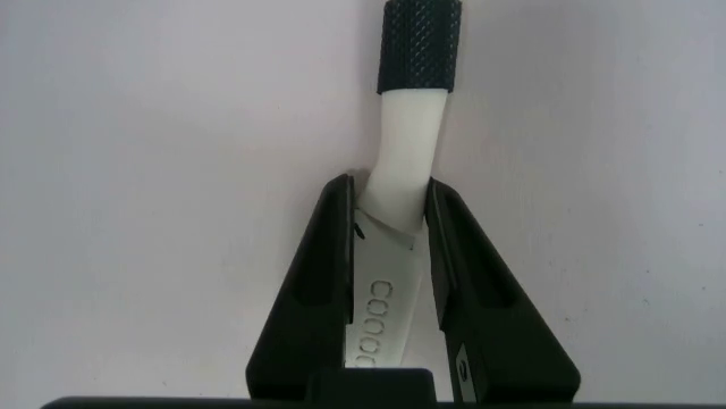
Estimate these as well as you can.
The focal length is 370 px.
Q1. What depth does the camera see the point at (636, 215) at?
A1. The estimated depth of the point at (636, 215) from the camera is 12.9 cm.

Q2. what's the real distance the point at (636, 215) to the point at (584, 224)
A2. distance from the point at (636, 215) to the point at (584, 224) is roughly 1.8 cm

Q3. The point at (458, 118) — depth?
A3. From where the picture was taken, the point at (458, 118) is about 12.5 cm away.

